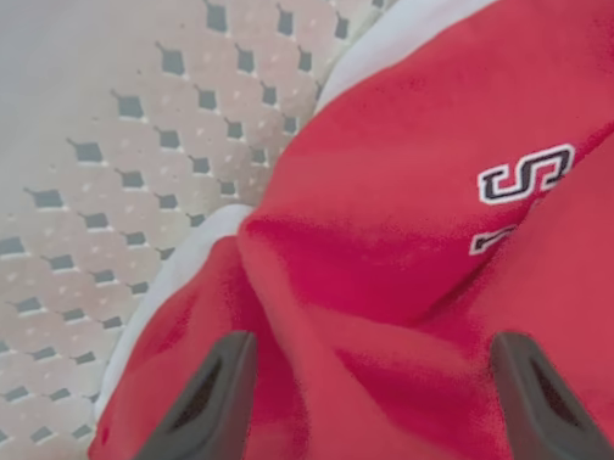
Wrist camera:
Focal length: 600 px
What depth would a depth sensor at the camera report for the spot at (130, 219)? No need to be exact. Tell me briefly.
Roughly 15 centimeters from the viewpoint.

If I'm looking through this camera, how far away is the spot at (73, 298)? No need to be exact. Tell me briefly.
Roughly 15 centimeters.

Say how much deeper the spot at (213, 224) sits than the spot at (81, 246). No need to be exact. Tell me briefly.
Looks like 3 centimeters.

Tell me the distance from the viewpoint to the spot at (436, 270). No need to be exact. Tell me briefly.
Around 15 centimeters.

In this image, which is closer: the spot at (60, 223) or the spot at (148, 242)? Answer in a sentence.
The spot at (60, 223) is in front.

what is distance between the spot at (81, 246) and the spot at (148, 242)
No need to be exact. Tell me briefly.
Just about 2 centimeters.

